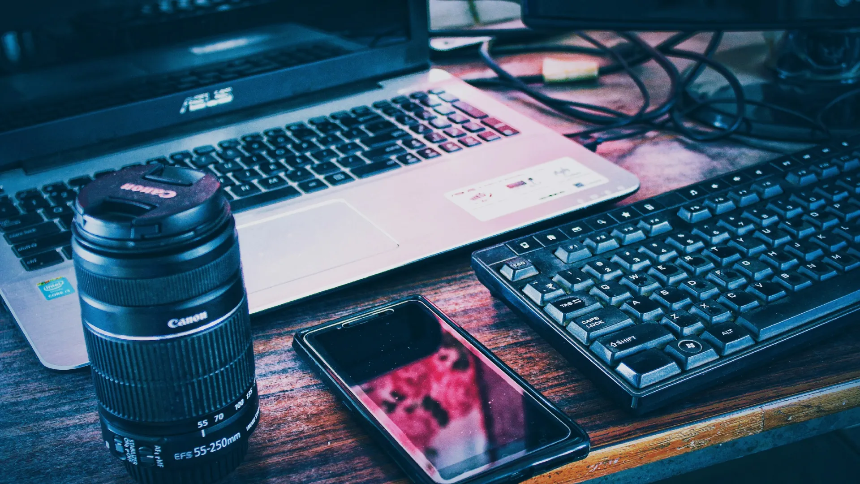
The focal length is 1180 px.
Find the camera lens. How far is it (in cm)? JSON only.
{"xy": [165, 322], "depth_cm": 48.5}
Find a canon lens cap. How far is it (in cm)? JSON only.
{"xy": [148, 202], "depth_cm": 47.6}
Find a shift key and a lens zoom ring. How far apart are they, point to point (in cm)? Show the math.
Shift key: at (630, 341), depth ≈ 57.1 cm
Lens zoom ring: at (174, 372), depth ≈ 49.7 cm
Offset in the image plane ≈ 20.5 cm
Depth offset = 57.1 − 49.7 = 7.4 cm
Distance = √(offset in the image plane² + depth offset²) = √(20.5² + 7.4²) = 21.8 cm
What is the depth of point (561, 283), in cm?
62.0
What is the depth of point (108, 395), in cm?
51.0
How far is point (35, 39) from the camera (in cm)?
74.5
